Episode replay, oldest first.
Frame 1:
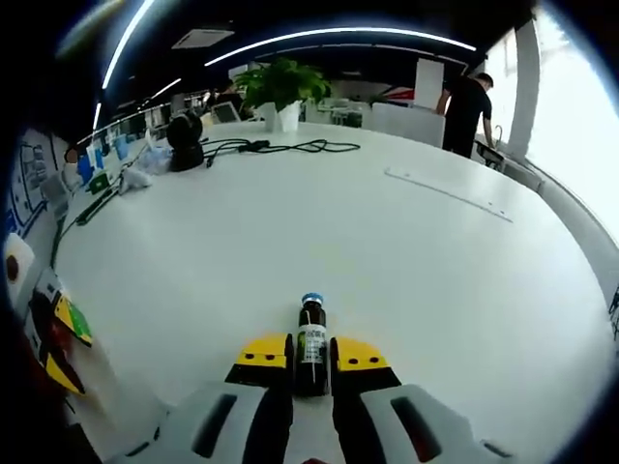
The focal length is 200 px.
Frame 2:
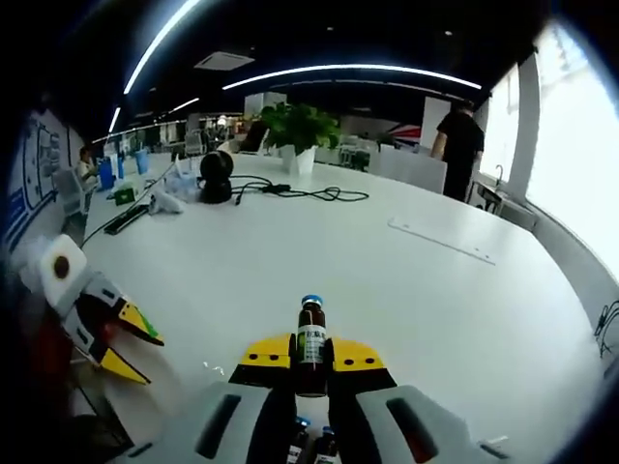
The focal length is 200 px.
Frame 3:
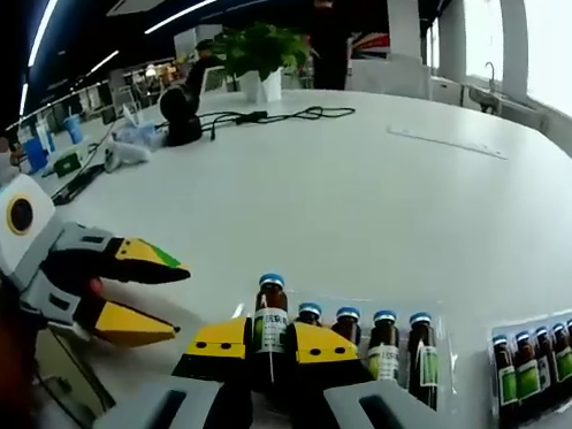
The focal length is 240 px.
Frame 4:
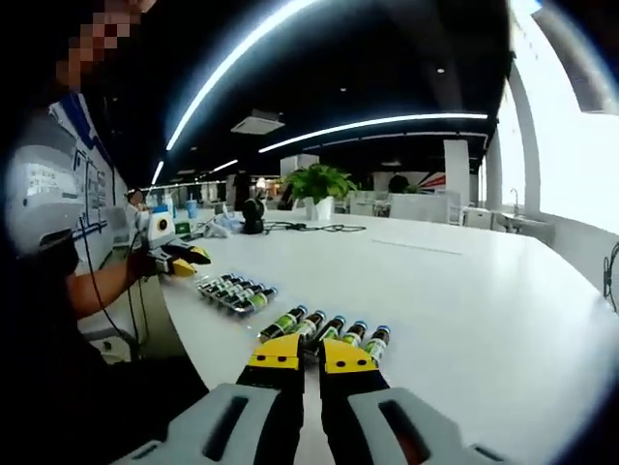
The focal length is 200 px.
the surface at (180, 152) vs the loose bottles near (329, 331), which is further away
the surface at (180, 152)

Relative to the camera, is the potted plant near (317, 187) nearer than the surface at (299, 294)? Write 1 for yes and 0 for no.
0

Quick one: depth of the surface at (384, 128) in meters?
~4.544 m

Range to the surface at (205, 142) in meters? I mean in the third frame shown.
~0.495 m

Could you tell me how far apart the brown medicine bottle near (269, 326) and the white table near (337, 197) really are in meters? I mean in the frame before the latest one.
~0.201 m

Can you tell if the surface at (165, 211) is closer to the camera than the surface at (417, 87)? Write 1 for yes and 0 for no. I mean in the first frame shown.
1

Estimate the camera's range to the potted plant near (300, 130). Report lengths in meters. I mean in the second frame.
~0.704 m

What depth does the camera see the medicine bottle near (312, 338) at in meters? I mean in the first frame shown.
~0.102 m

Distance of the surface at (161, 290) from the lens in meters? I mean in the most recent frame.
~0.276 m

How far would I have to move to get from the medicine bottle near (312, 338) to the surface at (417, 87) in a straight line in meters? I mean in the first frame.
~5.786 m

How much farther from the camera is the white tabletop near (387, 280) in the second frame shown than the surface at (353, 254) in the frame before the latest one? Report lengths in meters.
0.084 m

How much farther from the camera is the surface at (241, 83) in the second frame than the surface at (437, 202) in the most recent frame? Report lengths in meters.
3.113 m

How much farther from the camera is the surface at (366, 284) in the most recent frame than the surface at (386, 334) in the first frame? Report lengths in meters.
0.205 m

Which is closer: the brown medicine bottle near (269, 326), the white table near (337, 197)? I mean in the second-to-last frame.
the brown medicine bottle

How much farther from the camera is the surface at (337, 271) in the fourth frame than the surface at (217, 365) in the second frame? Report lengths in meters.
0.244 m

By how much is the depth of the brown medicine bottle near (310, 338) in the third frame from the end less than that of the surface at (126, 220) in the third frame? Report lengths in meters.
0.173 m

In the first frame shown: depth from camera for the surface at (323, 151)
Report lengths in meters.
~0.477 m

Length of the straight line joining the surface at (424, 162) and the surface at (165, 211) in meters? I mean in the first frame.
~0.602 m

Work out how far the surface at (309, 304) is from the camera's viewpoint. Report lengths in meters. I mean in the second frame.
~0.119 m

